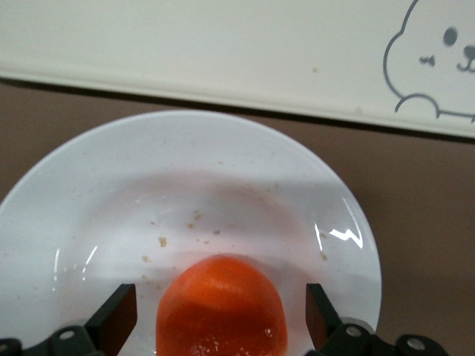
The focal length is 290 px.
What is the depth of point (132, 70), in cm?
16.0
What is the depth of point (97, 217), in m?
0.169
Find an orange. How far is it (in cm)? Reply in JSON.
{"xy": [220, 308], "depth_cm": 14.2}
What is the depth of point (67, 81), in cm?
15.8
